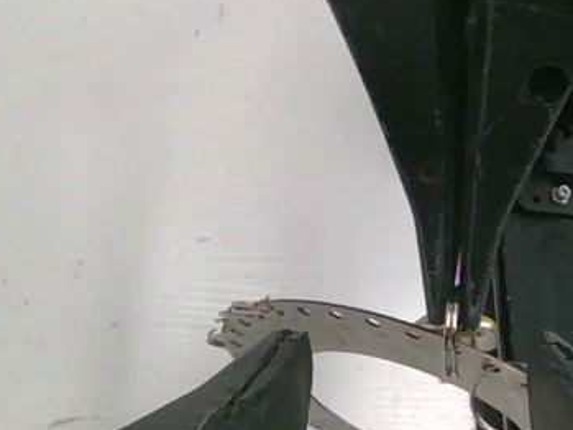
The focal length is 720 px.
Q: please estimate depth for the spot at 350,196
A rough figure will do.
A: 48 centimetres.
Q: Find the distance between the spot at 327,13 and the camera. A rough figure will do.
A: 55 centimetres.
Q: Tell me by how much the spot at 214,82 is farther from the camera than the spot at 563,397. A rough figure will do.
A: 40 centimetres.
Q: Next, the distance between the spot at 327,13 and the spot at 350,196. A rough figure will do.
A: 15 centimetres.
